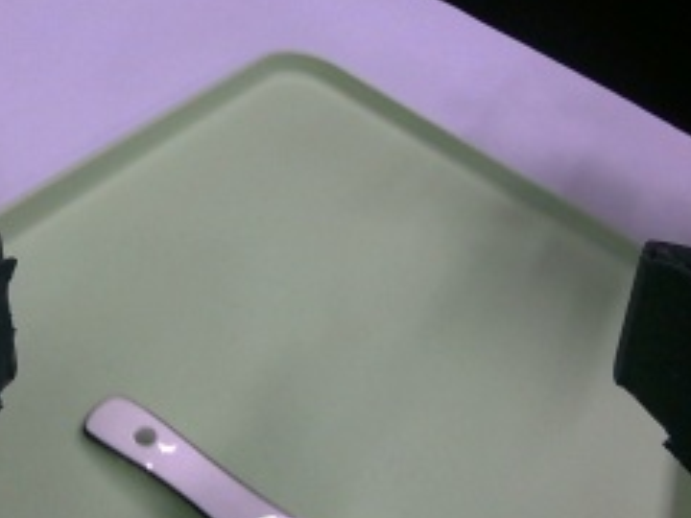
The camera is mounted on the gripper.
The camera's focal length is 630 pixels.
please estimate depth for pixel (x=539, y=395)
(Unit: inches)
10.5 inches, roughly.

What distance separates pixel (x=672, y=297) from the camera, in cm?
Its depth is about 8.8 centimetres.

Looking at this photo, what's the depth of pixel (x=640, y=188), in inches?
16.5 inches.

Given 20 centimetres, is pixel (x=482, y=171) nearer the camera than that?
No

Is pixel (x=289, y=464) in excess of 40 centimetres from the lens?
No

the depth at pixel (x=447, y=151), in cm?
Roughly 35.9 centimetres.

